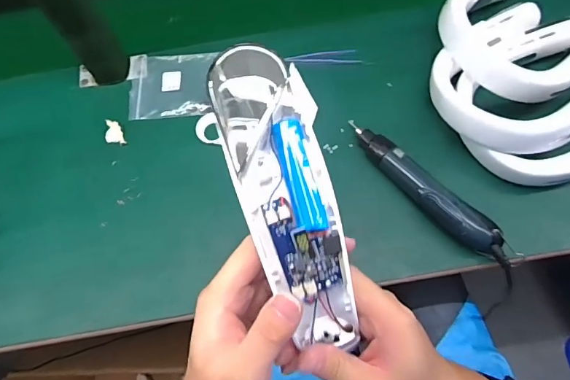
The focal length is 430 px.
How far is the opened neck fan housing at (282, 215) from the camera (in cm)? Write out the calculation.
Opposite edges: (249, 43), (322, 343)
Physical size ≈ 18.8 cm
Size in pixels = sqrt((322 - 249)^2 + (343 - 43)^2) = 309 px
Distance = focal length * physical size / size in pixels = 430 * 18.8 / 309 = 26.2 cm
